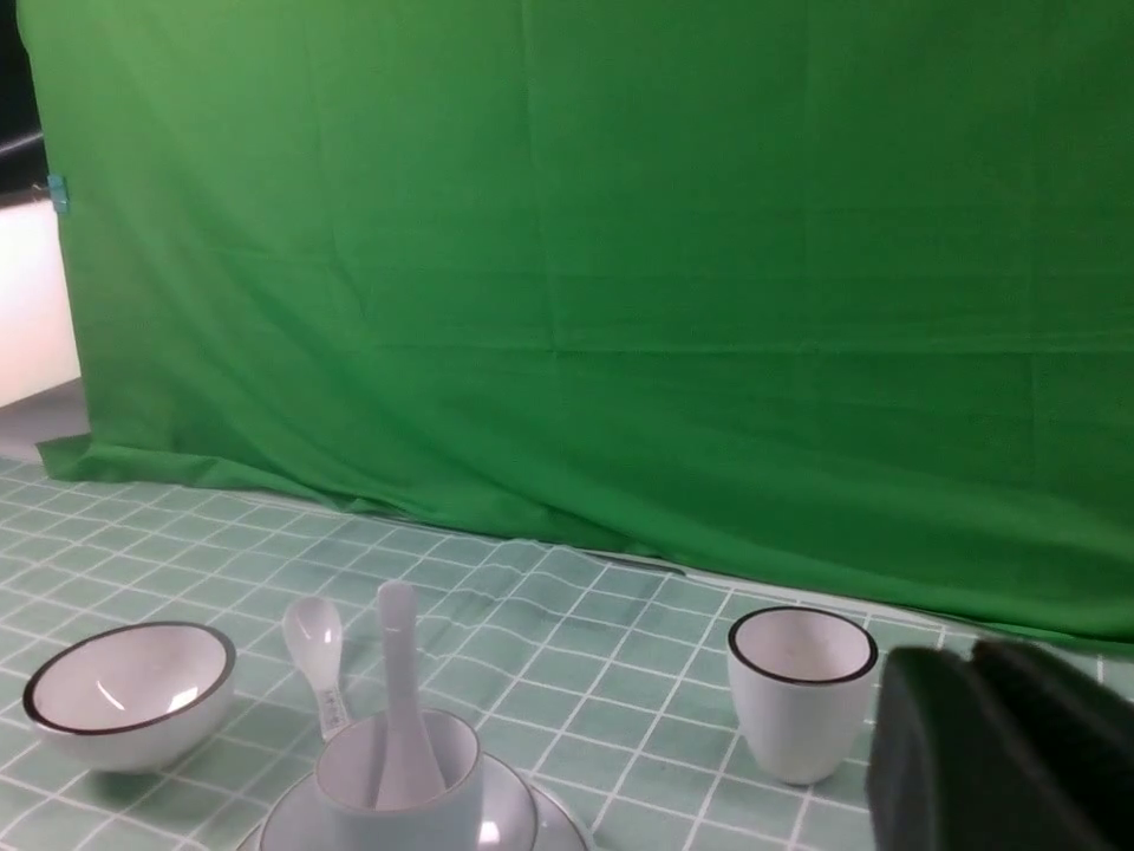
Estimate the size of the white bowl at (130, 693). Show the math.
Real size ≈ 11.3 cm
Opposite edges: (23, 697), (233, 697)
Size in pixels = 233 - 23 = 210 px
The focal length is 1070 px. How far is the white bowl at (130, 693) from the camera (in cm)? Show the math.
Depth = focal length × real size / size in pixels = 1070 × 11.3 / 210 = 57.6 cm
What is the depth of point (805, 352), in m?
0.733
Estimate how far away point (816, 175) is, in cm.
69.6
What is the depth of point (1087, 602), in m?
0.696
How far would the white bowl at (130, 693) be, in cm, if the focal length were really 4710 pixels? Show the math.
Depth = focal length × real size / size in pixels = 4710 × 11.3 / 210 = 253.4 cm
